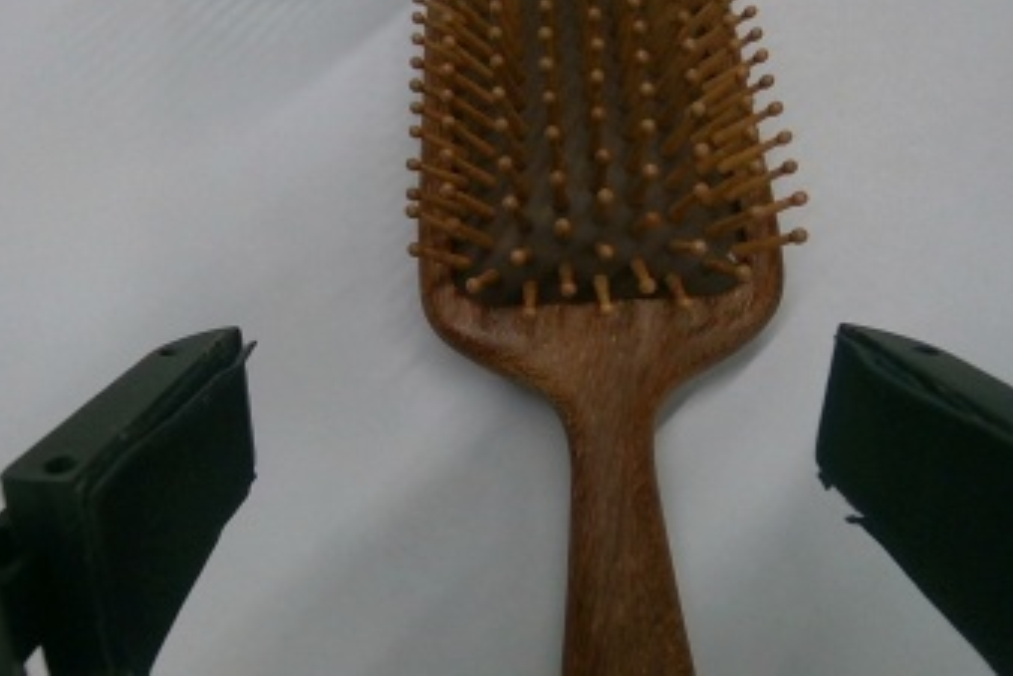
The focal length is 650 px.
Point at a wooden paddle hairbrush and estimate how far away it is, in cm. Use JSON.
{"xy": [593, 204], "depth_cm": 14.0}
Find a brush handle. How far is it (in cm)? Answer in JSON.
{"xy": [623, 617], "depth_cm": 11.8}
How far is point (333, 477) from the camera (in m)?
0.149
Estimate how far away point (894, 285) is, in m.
0.151
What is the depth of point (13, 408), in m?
0.166
